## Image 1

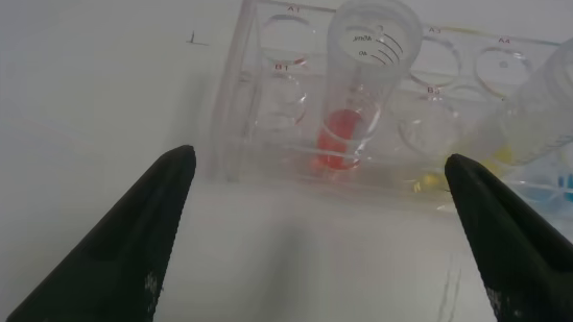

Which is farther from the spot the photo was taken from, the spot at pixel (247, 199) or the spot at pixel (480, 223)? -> the spot at pixel (247, 199)
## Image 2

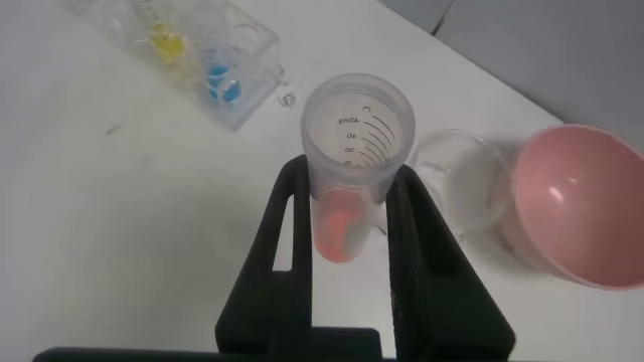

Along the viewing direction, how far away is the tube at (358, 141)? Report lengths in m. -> 0.12 m
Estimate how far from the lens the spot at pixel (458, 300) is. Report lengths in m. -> 0.07 m
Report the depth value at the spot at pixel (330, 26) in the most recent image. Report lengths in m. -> 0.41 m
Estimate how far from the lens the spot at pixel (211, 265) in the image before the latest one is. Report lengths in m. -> 0.20 m
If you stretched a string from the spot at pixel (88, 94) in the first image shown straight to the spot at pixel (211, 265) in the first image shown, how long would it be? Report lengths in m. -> 0.15 m
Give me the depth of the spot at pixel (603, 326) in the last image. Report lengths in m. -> 0.32 m
